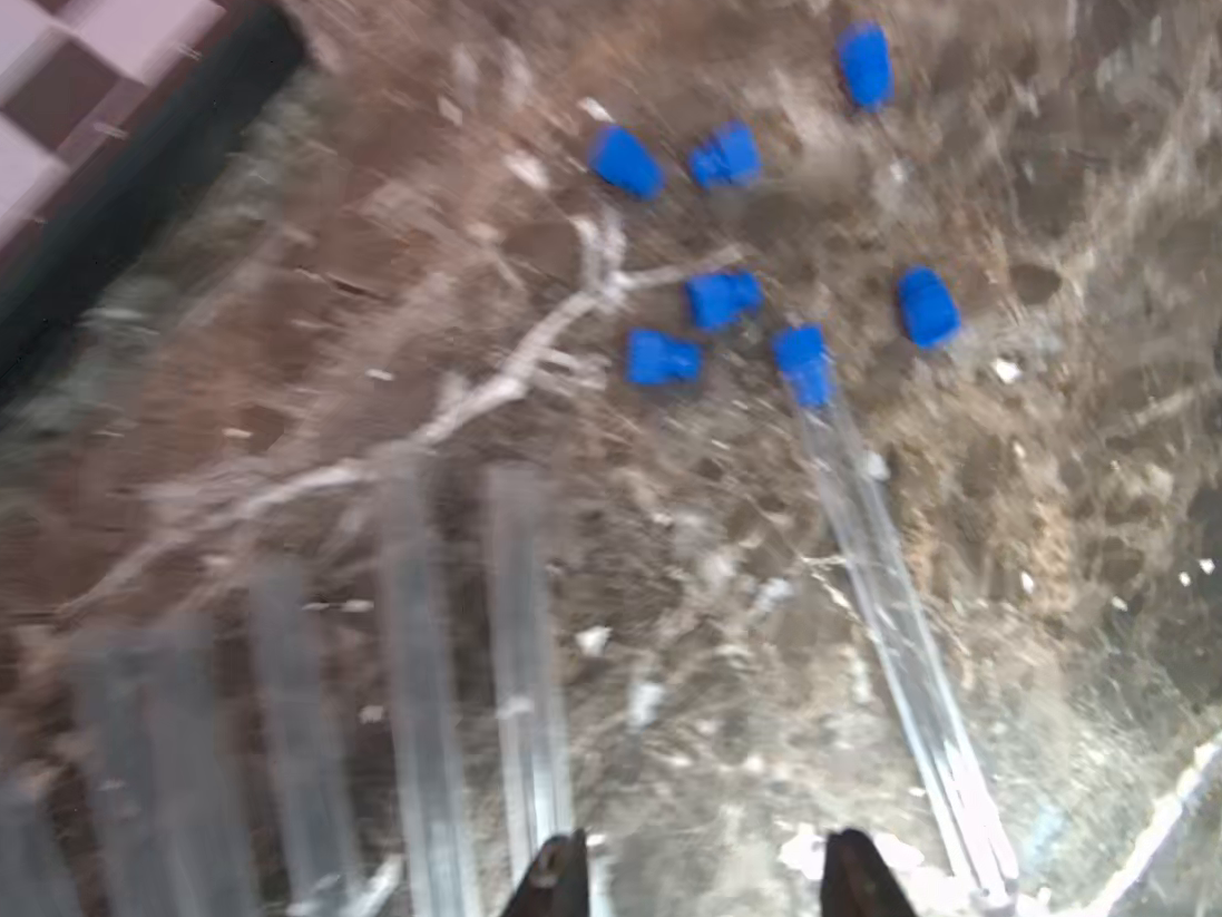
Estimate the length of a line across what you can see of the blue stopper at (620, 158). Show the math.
Physical span ≈ 2.6 cm
Opposite edges: (594, 139), (660, 189)
Span in the image = sqrt((660 - 594)^2 + (189 - 139)^2) = 83 px
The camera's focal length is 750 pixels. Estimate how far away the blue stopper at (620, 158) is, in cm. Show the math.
Distance = focal length * physical span / span in the image = 750 * 2.6 / 83 = 23.5 cm
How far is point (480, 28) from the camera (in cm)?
26.4
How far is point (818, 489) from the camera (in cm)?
23.0
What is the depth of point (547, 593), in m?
0.223
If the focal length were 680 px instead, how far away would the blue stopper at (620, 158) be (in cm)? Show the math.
Distance = focal length * physical span / span in the image = 680 * 2.6 / 83 = 21.3 cm
